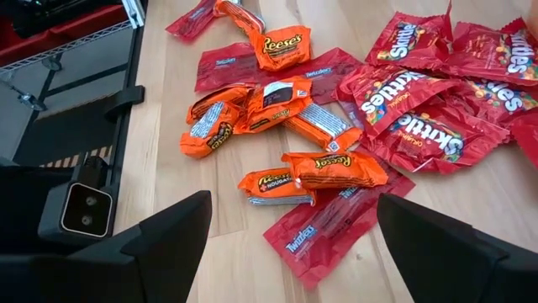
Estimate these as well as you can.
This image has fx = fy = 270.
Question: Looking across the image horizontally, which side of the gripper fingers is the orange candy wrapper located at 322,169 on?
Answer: right

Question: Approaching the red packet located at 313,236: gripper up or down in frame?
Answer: down

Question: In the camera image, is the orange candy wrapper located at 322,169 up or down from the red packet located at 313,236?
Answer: up

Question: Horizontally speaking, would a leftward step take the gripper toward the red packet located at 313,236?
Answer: no

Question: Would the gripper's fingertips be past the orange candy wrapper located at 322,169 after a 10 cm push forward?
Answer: yes

